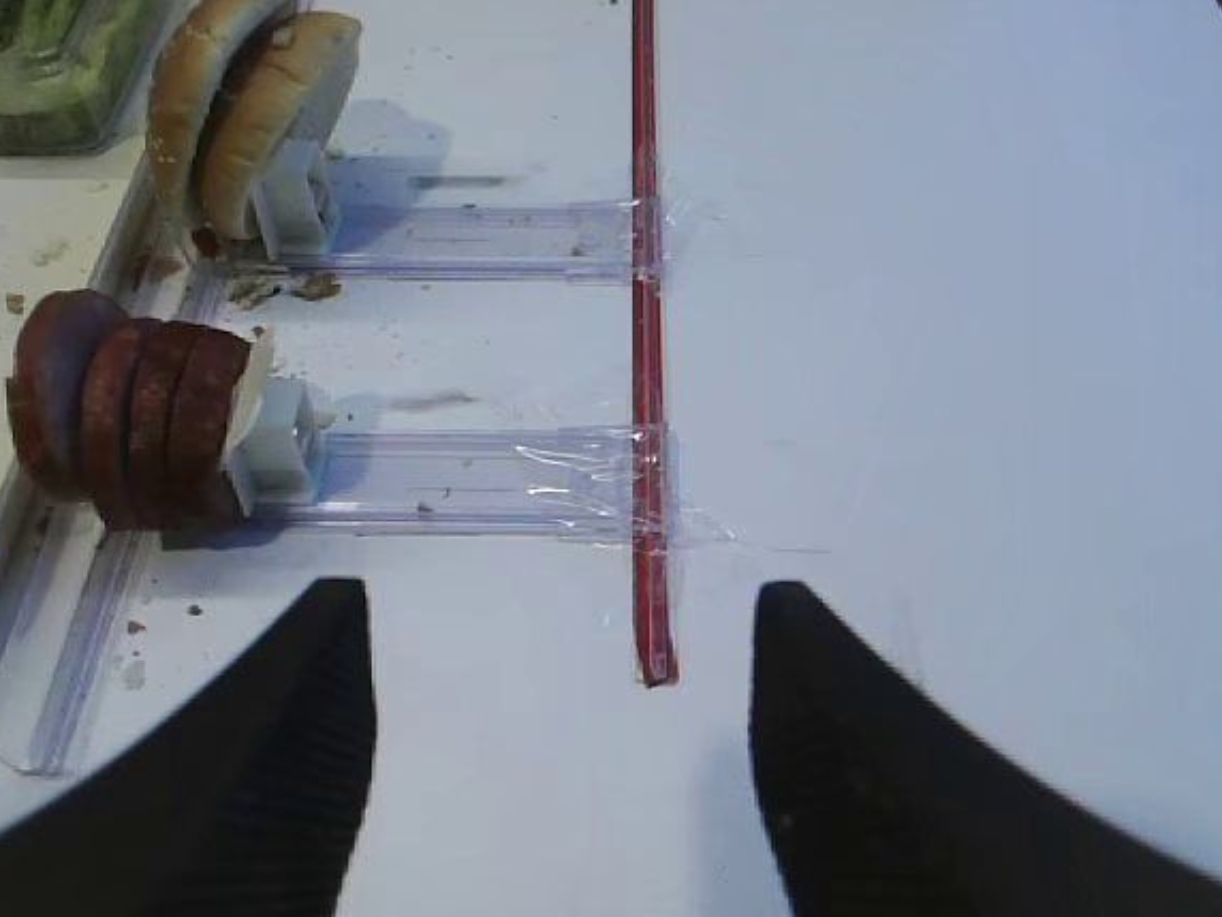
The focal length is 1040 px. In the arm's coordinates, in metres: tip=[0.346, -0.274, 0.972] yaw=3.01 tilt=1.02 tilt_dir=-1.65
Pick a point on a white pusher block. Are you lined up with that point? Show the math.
White pusher block: at (270, 432)
Spot straight below the gripper: (612, 892)
Offset right in the image ~ -0.096 m
Offset up in the image ~ 0.117 m
Image right, in the arm's axes = (cos(yaw), sin(yaw)) = (cos(3.01), sin(3.01)) = (-0.991, 0.131)
Image up, in the arm's axes = (-sin(yaw), cos(yaw)) = (-0.131, -0.991)
Move = offset right * image right + offset up * image up = -0.096 * (-0.991, 0.131) + 0.117 * (-0.131, -0.991) = (0.080, -0.129) m
Goal = tip + move = (0.346, -0.274) + (0.080, -0.129) = (0.426, -0.403) m
Distance to move = sqrt(0.080**2 + (-0.129)**2) = 0.152 m
Lined up (within 0.02 m)? 0.152 >= 0.02, so no
